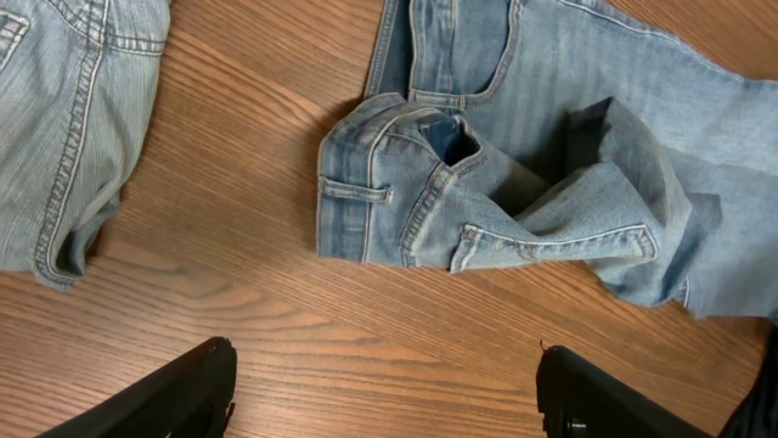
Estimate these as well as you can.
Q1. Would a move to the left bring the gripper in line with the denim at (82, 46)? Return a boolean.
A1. True

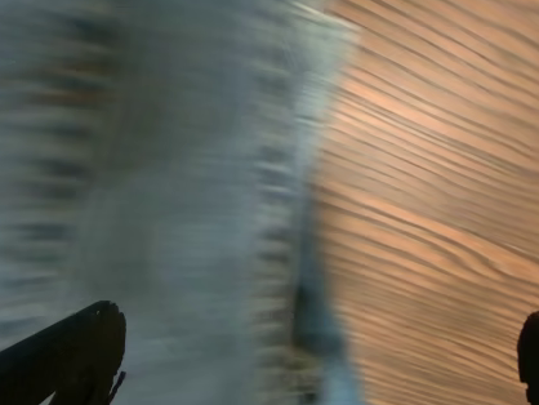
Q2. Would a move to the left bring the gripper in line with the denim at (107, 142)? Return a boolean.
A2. True

